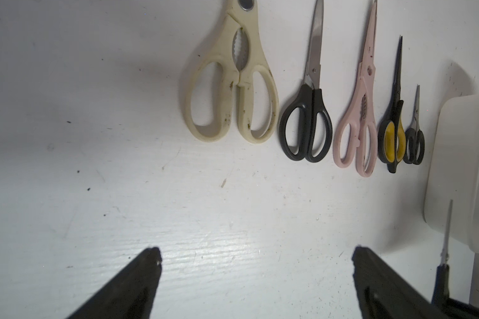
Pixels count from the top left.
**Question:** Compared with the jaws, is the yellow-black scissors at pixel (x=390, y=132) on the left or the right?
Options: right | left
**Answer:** right

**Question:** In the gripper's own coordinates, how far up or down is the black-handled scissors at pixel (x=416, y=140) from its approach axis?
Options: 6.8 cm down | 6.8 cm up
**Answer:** 6.8 cm down

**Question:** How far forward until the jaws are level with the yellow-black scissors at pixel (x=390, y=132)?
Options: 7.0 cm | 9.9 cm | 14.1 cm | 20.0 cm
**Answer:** 20.0 cm

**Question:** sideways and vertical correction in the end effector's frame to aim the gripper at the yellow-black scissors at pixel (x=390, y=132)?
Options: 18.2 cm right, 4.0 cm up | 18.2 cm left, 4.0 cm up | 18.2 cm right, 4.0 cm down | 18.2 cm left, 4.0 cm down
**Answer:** 18.2 cm right, 4.0 cm down

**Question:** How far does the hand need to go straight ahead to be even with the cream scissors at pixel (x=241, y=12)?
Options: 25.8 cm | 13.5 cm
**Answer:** 13.5 cm

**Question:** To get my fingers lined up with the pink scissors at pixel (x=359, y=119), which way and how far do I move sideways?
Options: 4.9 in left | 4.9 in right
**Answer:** 4.9 in right

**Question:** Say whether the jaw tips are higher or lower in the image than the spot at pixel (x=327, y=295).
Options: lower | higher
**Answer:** higher

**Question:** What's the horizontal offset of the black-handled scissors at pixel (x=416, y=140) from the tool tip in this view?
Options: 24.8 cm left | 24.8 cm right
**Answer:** 24.8 cm right

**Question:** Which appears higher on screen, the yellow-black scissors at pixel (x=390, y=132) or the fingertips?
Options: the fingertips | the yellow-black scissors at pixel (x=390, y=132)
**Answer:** the yellow-black scissors at pixel (x=390, y=132)

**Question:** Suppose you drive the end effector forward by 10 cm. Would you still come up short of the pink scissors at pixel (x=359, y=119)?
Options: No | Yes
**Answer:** Yes

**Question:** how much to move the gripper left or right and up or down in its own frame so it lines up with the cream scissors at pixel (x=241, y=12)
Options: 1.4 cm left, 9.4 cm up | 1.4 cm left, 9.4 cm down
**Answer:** 1.4 cm left, 9.4 cm up

